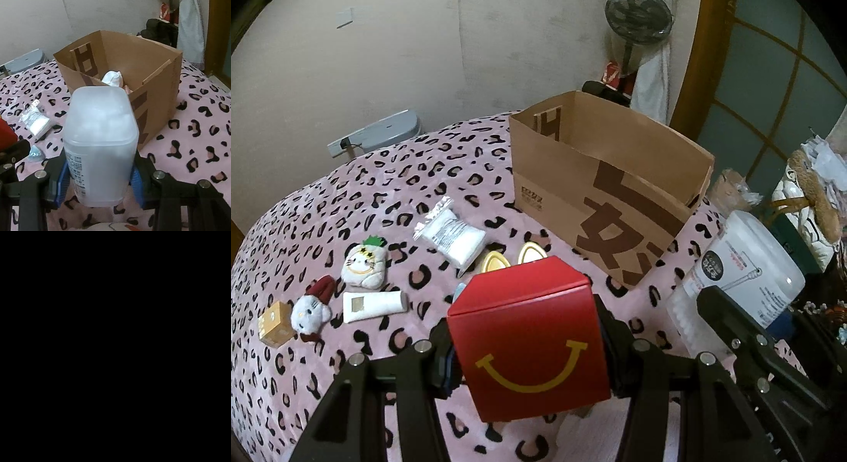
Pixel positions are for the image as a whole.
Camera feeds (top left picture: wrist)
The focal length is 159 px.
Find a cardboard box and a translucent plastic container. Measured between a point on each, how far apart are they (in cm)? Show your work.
Cardboard box: pixel (156, 76), depth ≈ 20.3 cm
Translucent plastic container: pixel (100, 143), depth ≈ 7.5 cm
Gap in the image plane ≈ 9.5 cm
Depth gap = 20.3 - 7.5 = 12.8 cm
Distance = sqrt(gap in the image plane^2 + depth gap^2) = sqrt(9.5^2 + 12.8^2) = 15.9 cm
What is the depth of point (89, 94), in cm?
10.3
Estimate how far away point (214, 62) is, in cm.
110.6
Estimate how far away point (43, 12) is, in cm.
105.8
